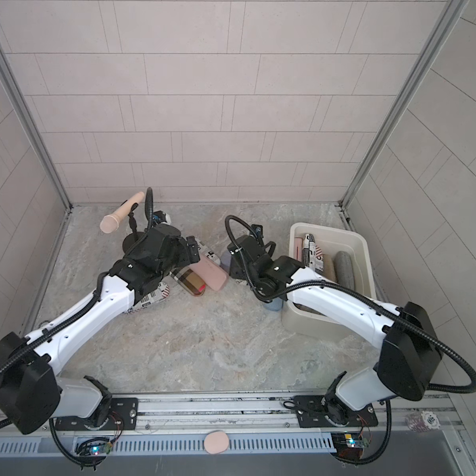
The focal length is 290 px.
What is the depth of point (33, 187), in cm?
103.0
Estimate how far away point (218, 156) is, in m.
1.092
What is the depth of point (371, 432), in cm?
70.8
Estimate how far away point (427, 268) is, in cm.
83.6
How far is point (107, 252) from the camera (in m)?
1.071
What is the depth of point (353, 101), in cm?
92.8
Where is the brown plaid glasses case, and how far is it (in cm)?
(185, 275), 96.4 cm
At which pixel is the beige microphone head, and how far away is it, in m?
(110, 223), 0.824 m
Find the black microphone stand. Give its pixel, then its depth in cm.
(133, 223), 98.6 cm
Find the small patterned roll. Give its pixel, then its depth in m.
(425, 421), 0.674 m
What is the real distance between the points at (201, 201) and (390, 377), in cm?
91.3
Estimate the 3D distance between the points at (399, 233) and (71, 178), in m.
1.196
